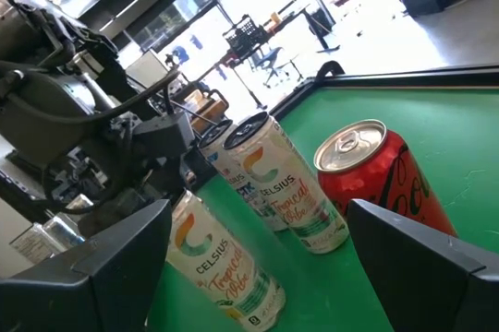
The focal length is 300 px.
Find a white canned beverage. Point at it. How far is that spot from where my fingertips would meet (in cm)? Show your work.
Where the fingertips would meet: pixel (269, 218), depth ≈ 10.9 cm
White canned beverage: pixel (208, 256), depth ≈ 24.9 cm
Ahead = object depth - fingertip depth = 24.9 - 10.9 = 14.0 cm
Right of the fingertips ≈ -3.7 cm
Down from the fingertips ≈ 5.6 cm
Distance = sqrt(ahead^2 + right^2 + down^2) = sqrt(14.0^2 + (-3.7)^2 + 5.6^2) = 15.5 cm
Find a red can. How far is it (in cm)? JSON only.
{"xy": [364, 160], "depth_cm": 19.0}
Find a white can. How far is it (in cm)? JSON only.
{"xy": [223, 129], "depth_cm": 30.8}
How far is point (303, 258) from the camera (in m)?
0.348
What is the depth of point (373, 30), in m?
3.308
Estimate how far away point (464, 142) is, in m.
0.323
